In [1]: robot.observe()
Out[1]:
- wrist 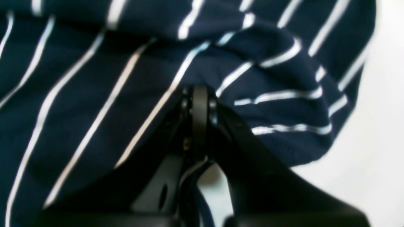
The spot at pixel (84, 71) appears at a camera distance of 0.115 m.
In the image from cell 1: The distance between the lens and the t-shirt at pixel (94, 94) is 0.118 m.
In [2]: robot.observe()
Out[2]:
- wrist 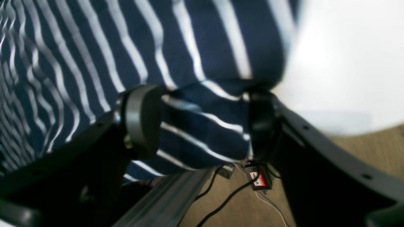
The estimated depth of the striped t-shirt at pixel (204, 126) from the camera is 0.124 m.
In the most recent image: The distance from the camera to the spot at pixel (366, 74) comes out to 0.096 m.
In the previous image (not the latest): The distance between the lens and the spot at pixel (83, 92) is 0.118 m.
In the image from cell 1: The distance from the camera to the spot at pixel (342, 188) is 0.140 m.
